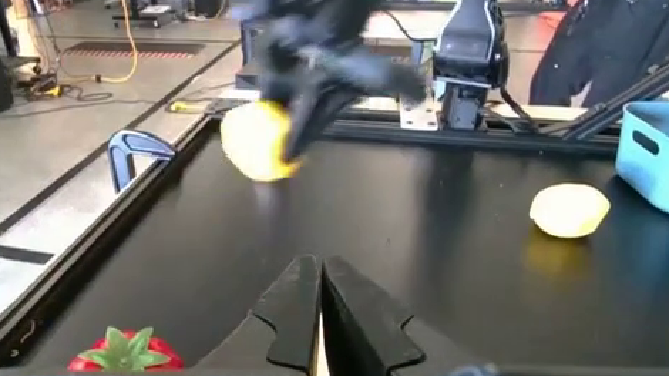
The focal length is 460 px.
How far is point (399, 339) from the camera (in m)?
0.066
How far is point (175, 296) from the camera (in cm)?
38.4
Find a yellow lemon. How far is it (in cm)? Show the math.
Pixel: (570, 207)
Endpoints: (570, 184), (570, 238)
Span in pixels = 238 - 184 = 54 px
Actual span ≈ 5.1 cm
Depth = focal length * actual span / span in pixels = 460 * 5.1 / 54 = 43.4 cm
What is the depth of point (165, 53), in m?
4.496
